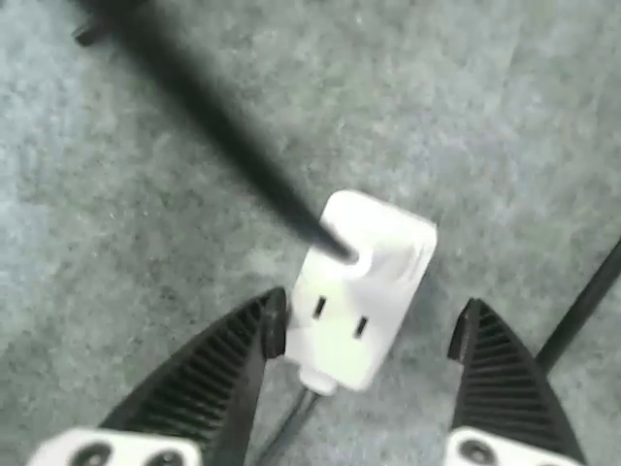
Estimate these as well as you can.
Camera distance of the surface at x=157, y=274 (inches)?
5.6 inches
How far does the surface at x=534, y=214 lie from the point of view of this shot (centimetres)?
14.1 centimetres
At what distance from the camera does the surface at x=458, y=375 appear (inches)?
5.7 inches
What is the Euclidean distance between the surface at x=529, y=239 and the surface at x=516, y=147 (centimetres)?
3.0 centimetres
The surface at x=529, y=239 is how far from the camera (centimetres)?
14.1 centimetres
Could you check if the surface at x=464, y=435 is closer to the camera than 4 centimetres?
No
